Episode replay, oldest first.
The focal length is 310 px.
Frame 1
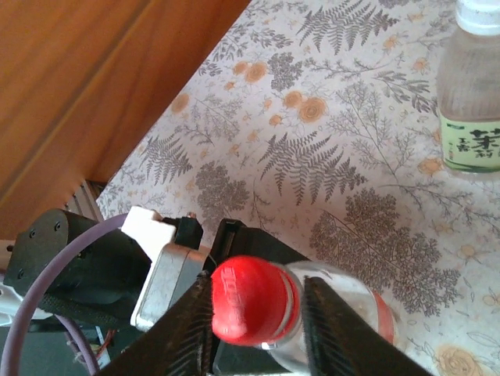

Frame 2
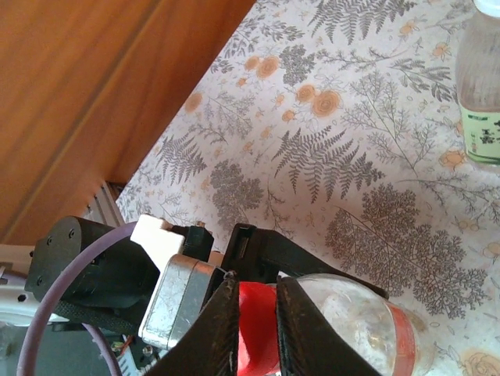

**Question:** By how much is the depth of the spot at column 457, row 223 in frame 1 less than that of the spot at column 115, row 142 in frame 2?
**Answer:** 37.6 cm.

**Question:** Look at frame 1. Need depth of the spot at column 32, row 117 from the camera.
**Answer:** Roughly 55.3 cm.

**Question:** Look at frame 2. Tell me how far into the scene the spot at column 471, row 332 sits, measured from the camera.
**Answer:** Roughly 25.2 cm.

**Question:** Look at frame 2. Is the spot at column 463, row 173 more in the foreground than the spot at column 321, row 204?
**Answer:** Yep.

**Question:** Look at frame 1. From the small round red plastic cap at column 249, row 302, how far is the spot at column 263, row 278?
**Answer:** Roughly 0.9 cm.

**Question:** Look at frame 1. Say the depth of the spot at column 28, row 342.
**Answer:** Roughly 57.5 cm.

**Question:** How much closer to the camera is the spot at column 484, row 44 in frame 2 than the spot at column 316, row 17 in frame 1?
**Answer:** 32.7 cm.

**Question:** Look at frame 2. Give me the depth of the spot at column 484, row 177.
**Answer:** Roughly 28.1 cm.

